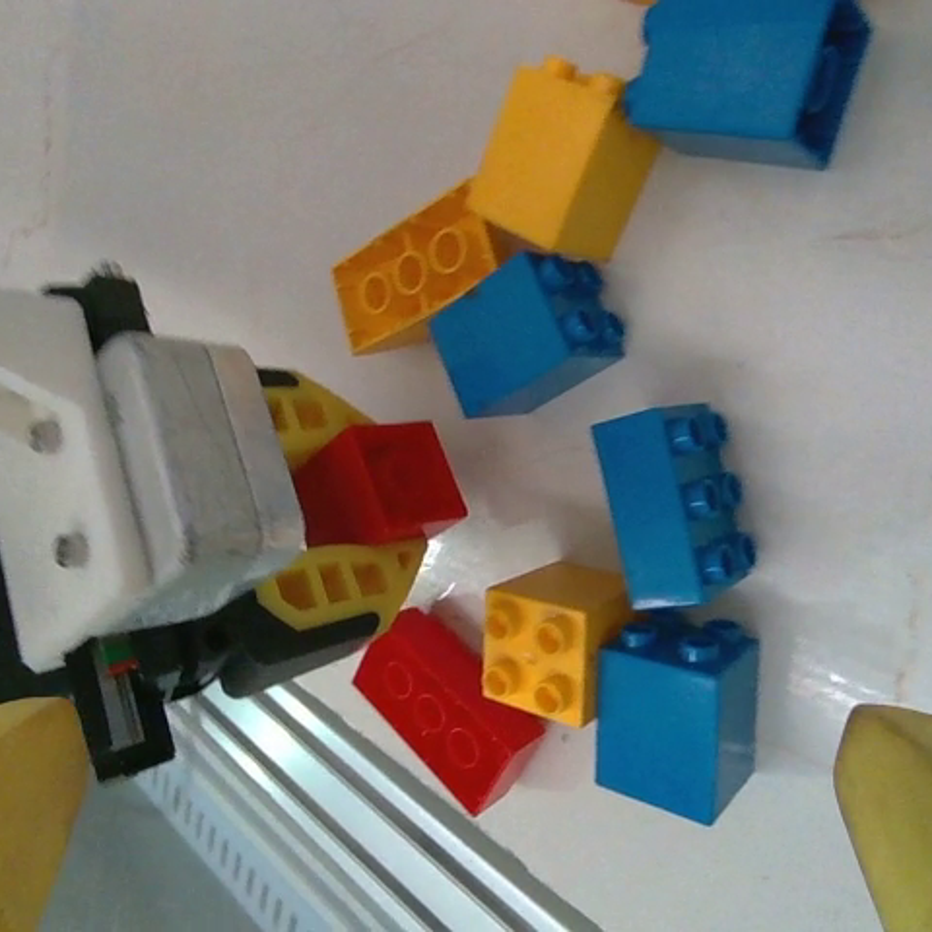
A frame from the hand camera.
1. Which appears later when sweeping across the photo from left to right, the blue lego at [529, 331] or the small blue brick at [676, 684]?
the small blue brick
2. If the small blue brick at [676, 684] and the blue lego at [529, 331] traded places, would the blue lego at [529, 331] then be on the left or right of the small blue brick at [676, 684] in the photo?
right
